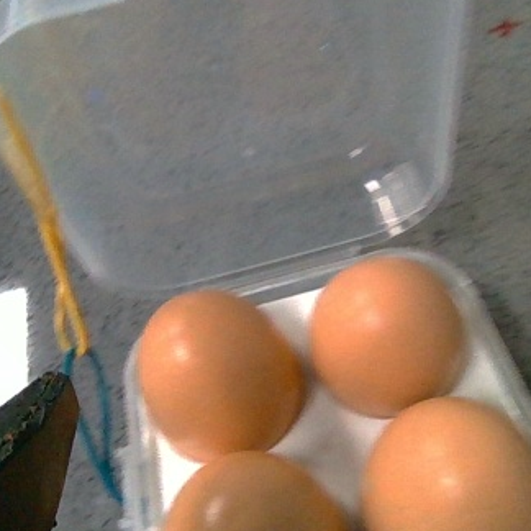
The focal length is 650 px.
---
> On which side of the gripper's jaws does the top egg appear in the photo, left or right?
right
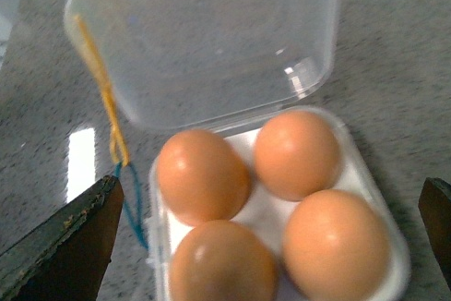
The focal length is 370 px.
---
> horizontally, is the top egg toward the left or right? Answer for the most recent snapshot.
right
